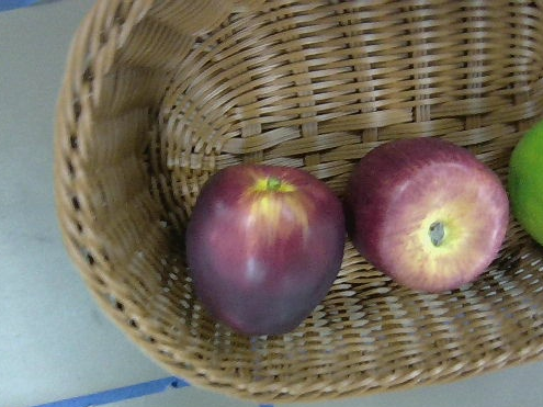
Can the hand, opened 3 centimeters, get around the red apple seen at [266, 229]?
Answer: no
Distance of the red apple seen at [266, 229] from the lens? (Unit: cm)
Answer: The red apple seen at [266, 229] sits about 22 centimeters away.
